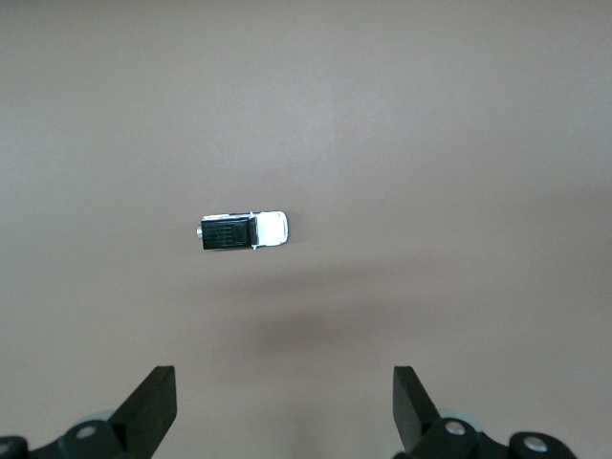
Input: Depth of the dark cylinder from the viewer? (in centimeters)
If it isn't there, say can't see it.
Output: can't see it
Input: In this picture, how far from the camera is the spot at pixel column 170, row 329? (in centimeters)
Output: About 60.3 centimeters.
Input: How far away does the jeep sit from the point where this was shot? (in centimeters)
If it isn't there, say can't see it.
Output: 54.0 centimeters from the camera.
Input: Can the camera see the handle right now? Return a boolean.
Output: False
